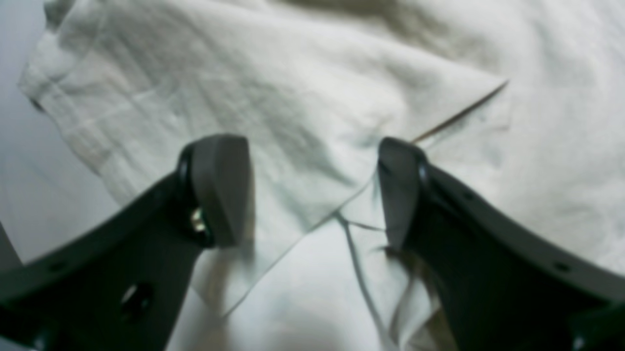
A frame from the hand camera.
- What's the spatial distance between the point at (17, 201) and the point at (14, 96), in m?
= 0.065
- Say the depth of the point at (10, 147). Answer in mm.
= 161
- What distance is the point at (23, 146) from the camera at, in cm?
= 15.9
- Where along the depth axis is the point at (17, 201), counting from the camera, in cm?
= 16.5
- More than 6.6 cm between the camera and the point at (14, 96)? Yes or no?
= yes
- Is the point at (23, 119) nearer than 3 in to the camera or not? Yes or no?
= no
